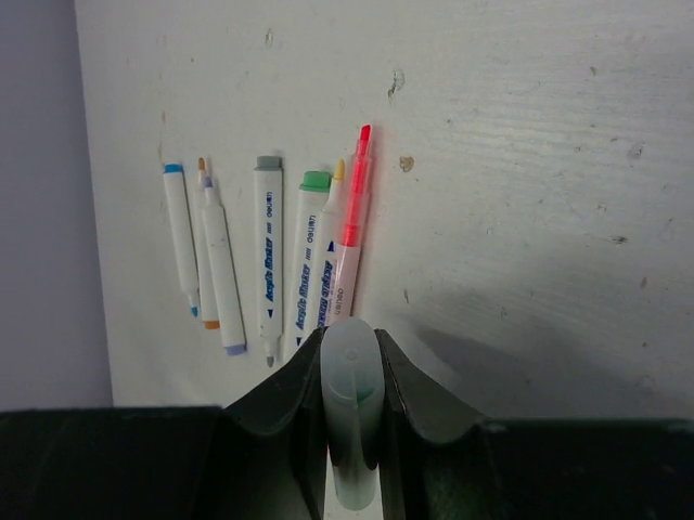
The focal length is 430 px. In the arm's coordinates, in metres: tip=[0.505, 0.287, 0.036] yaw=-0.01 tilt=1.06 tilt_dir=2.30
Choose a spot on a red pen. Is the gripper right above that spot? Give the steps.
Red pen: pixel (348, 249)
Spot straight below the gripper: (394, 307)
Offset right in the image ≈ -0.019 m
Offset up in the image ≈ 0.021 m
Image right, in the arm's axes = (cos(yaw), sin(yaw)) = (cos(-0.01), sin(-0.01)) = (1.000, -0.010)
Image up, in the arm's axes = (-sin(yaw), cos(yaw)) = (0.010, 1.000)
Move = offset right * image right + offset up * image up = -0.019 * (1.000, -0.010) + 0.021 * (0.010, 1.000) = (-0.019, 0.021) m
Target = tip + move = (0.505, 0.287) + (-0.019, 0.021) = (0.486, 0.308) m
Length of the move = sqrt((-0.019)^2 + 0.021^2) = 0.028 m
Lined up (within 0.02 m)? 0.028 >= 0.02, so no
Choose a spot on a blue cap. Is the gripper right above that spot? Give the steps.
Blue cap: pixel (171, 168)
Spot straight below the gripper: (394, 307)
Offset right in the image ≈ -0.214 m
Offset up in the image ≈ 0.060 m
Image right, in the arm's axes = (cos(yaw), sin(yaw)) = (cos(-0.01), sin(-0.01)) = (1.000, -0.010)
Image up, in the arm's axes = (-sin(yaw), cos(yaw)) = (0.010, 1.000)
Move = offset right * image right + offset up * image up = -0.214 * (1.000, -0.010) + 0.060 * (0.010, 1.000) = (-0.213, 0.062) m
Target = tip + move = (0.505, 0.287) + (-0.213, 0.062) = (0.292, 0.349) m
Length of the move = sqrt((-0.213)^2 + 0.062^2) = 0.222 m
Lined up (within 0.02 m)? 0.222 >= 0.02, so no
